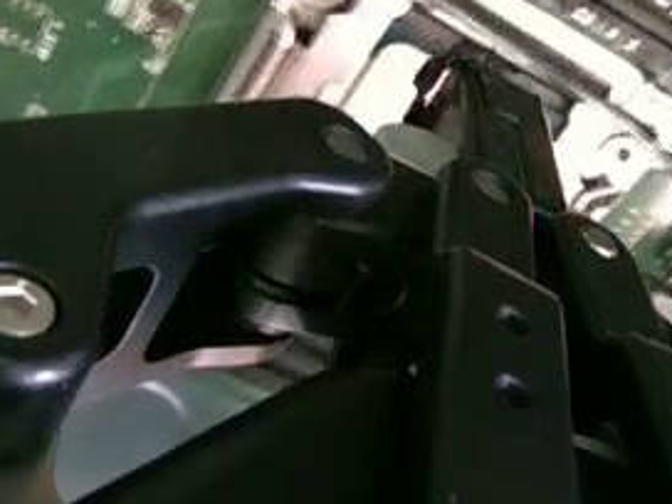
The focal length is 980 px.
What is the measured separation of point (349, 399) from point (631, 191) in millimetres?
141

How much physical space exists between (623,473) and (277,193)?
0.146ft

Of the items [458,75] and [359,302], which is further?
[458,75]

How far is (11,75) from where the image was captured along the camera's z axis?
8.22 inches

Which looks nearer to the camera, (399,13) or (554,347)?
(554,347)

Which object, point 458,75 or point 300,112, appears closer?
point 300,112

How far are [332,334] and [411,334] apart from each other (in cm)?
2.0

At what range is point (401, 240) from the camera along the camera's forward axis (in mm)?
114

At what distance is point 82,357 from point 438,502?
2.9 cm

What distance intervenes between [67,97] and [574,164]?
10.8cm

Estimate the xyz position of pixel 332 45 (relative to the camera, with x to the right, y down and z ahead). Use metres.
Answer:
(-0.001, -0.040, 0.188)

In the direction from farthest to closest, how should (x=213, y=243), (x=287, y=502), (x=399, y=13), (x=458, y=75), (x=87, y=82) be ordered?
(x=87, y=82), (x=399, y=13), (x=458, y=75), (x=213, y=243), (x=287, y=502)

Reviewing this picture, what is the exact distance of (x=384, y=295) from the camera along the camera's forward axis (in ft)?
0.369

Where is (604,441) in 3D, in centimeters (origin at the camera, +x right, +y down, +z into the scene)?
(2.7, 1.9, 9.7)

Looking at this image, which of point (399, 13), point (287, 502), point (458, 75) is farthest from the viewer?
point (399, 13)

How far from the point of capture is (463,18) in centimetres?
18.5

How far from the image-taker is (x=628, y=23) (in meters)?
0.183

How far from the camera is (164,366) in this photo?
10.8 centimetres

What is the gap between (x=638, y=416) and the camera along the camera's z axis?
0.305ft

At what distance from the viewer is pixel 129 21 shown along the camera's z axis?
0.198 m

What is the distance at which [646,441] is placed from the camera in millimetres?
90

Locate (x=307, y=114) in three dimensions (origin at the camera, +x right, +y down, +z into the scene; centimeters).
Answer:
(-0.3, -1.6, 11.7)
